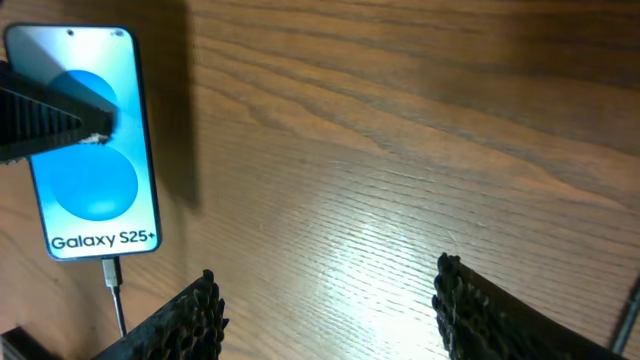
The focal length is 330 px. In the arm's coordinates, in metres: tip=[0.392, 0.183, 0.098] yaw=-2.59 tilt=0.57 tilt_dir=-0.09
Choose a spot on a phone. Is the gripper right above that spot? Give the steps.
Phone: pixel (94, 181)
Spot straight below the gripper: (400, 222)
Offset right in the image ≈ -0.193 m
Offset up in the image ≈ 0.019 m
Image right, in the arm's axes = (cos(yaw), sin(yaw)) = (cos(-2.59), sin(-2.59)) = (-0.852, -0.524)
Image up, in the arm's axes = (-sin(yaw), cos(yaw)) = (0.524, -0.852)
Move = offset right × image right + offset up × image up = -0.193 × (-0.852, -0.524) + 0.019 × (0.524, -0.852) = (0.174, 0.085) m
Goal = tip + move = (0.392, 0.183) + (0.174, 0.085) = (0.566, 0.268) m
Length of the move = √(0.174² + 0.085²) = 0.194 m
Lined up (within 0.02 m)? 0.194 ≥ 0.02, so no
